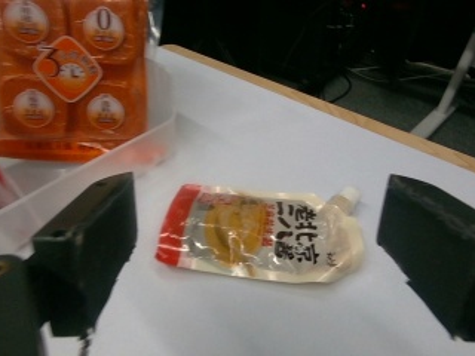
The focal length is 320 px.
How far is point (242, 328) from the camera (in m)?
0.222
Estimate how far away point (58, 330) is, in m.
0.069
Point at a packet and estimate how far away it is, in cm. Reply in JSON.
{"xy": [259, 235], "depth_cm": 26.0}
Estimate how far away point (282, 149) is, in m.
0.367
